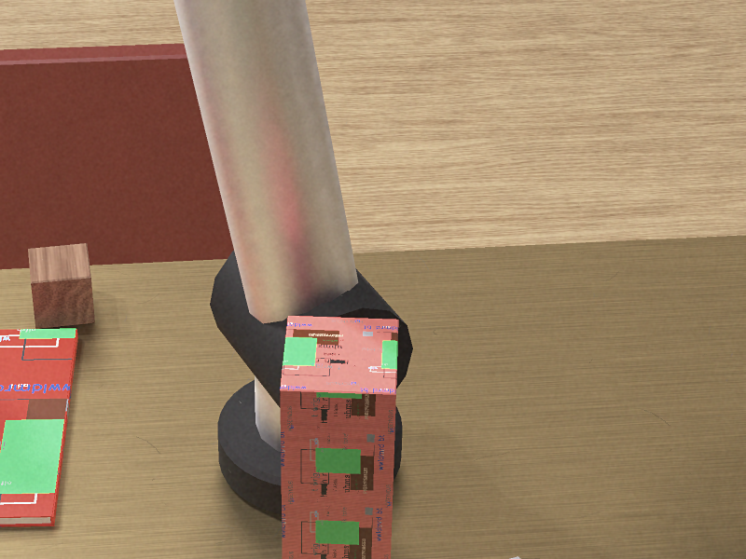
1. What's the grasp width for the cube at (61, 285)?
0.04m
2. Does the box at (338, 437) or the cube at (61, 285) sit farther from the camera?
the cube
3. Distance of the cube at (61, 285) relative to the box at (338, 437)?
0.40m
